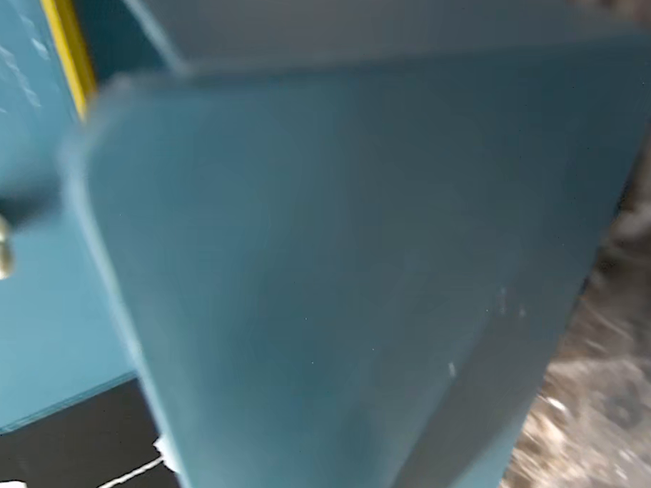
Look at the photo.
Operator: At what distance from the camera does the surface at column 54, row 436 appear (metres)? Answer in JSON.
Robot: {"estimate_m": 0.645}
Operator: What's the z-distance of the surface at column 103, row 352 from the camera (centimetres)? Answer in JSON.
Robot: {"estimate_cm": 23.3}
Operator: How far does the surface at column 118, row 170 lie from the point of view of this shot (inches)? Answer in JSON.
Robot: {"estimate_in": 1.8}
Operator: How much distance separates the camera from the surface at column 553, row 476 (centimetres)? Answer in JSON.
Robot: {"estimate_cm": 12.4}
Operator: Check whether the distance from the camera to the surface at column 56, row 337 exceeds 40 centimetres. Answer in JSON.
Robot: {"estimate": false}
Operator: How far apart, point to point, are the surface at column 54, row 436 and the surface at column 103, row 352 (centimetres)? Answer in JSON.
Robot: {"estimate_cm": 50.7}
